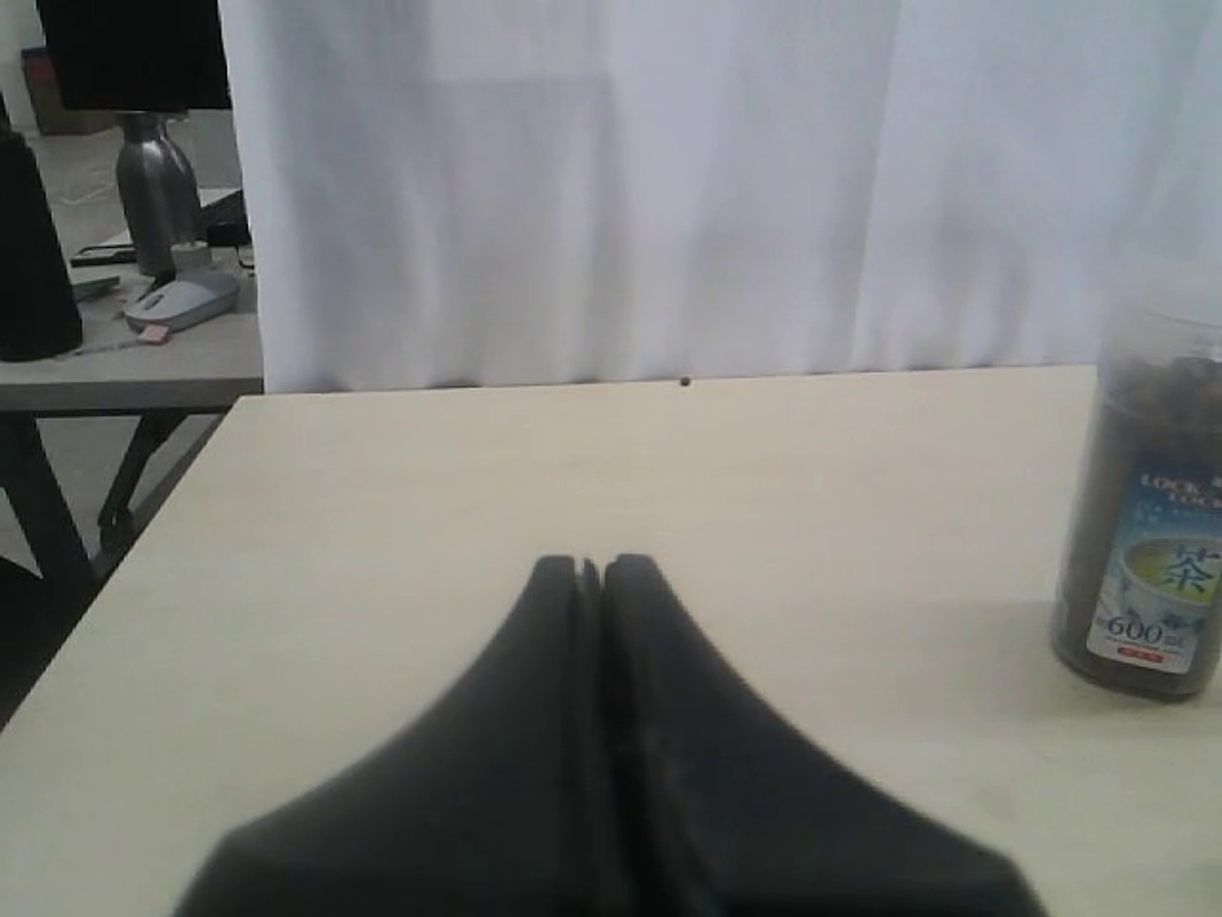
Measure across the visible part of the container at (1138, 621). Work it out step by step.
Actual size ≈ 17.7 cm
Edge pixels: (1131, 691), (1178, 262)
Size in pixels = √((1178 - 1131)² + (691 - 262)²) = 432 px
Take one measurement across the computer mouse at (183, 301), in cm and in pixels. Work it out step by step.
Actual size ≈ 11.7 cm
Edge pixels: (130, 324), (237, 278)
Size in pixels = √((237 - 130)² + (324 - 278)²) = 116 px
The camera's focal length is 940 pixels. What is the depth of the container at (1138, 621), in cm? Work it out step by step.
Depth = focal length · actual size / size in pixels = 940 · 17.7 / 432 = 38.5 cm
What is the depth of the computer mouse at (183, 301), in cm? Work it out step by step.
Depth = focal length · actual size / size in pixels = 940 · 11.7 / 116 = 94.8 cm
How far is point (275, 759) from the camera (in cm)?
37.9
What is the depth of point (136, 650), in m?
0.44
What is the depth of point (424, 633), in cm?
44.5
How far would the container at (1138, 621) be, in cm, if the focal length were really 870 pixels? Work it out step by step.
Depth = focal length · actual size / size in pixels = 870 · 17.7 / 432 = 35.6 cm
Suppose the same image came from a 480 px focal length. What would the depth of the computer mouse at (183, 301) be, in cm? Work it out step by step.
Depth = focal length · actual size / size in pixels = 480 · 11.7 / 116 = 48.4 cm
